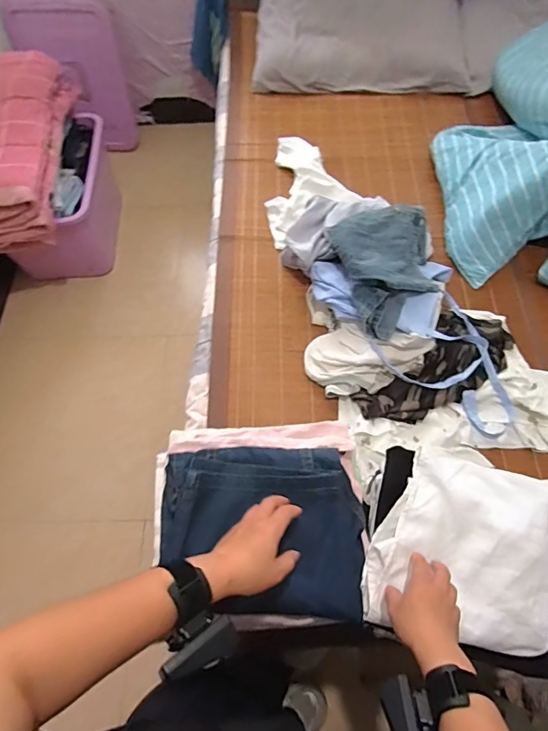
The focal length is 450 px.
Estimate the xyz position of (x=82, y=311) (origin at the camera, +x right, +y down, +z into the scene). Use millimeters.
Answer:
(-709, -198, 1691)

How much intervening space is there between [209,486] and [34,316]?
1.344m

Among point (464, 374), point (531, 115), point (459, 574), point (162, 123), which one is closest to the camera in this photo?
point (459, 574)

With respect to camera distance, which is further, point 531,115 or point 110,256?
point 110,256

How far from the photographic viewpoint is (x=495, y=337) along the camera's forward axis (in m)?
1.023

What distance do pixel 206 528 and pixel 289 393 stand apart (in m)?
0.465

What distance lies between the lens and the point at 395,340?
3.167 feet

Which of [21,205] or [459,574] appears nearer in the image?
[459,574]

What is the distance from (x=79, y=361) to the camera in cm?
154.4

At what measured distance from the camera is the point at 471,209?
44.67 inches

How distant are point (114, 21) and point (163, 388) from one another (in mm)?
1395

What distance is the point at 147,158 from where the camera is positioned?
2.042 m

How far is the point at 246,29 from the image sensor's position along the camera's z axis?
5.070 ft

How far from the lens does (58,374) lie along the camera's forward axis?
4.981 ft

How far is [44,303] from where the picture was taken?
1.677 m

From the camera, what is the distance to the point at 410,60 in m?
1.395

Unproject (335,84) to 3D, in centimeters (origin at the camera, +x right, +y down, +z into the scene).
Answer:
(20.0, -90.3, 145.4)

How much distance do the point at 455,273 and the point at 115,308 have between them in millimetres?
1192

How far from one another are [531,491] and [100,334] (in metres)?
1.442

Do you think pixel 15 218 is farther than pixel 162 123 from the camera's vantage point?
No

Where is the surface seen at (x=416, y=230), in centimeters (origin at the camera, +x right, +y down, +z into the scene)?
(34.4, -32.6, 108.5)

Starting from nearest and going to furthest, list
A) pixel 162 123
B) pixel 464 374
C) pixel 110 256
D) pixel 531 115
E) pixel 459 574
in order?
pixel 459 574, pixel 464 374, pixel 531 115, pixel 110 256, pixel 162 123

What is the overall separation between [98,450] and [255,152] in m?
1.029
